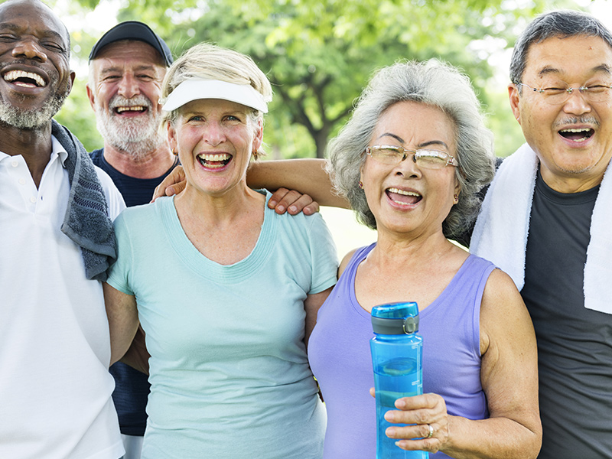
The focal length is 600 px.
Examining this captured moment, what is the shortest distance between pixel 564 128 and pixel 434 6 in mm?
5748

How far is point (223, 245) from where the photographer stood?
7.90ft

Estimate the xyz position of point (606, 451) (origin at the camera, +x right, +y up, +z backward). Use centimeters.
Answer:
(102, -75, -207)

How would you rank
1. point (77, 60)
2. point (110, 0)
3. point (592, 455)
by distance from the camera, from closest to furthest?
point (592, 455)
point (110, 0)
point (77, 60)

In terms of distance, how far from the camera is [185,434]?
2.23m

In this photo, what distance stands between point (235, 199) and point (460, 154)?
36.5 inches

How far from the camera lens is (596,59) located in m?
2.17

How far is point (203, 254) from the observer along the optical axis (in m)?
2.38

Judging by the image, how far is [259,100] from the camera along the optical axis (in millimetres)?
2402

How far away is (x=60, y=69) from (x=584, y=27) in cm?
199

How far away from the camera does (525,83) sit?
90.9 inches

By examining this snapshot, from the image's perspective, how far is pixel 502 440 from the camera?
184cm

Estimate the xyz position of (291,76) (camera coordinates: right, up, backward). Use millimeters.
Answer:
(-464, 4735, -18510)

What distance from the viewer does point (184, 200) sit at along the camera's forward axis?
2.52 m

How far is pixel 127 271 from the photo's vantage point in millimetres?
2378

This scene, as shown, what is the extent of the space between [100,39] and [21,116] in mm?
1427

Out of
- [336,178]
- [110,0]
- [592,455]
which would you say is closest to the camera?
[592,455]

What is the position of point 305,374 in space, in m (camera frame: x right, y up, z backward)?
(0.00, -0.58, -2.40)

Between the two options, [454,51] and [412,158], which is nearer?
[412,158]

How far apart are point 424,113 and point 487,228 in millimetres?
566

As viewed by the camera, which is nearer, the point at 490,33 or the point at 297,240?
the point at 297,240

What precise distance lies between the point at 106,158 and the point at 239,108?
4.71ft

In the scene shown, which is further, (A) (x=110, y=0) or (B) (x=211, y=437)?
(A) (x=110, y=0)
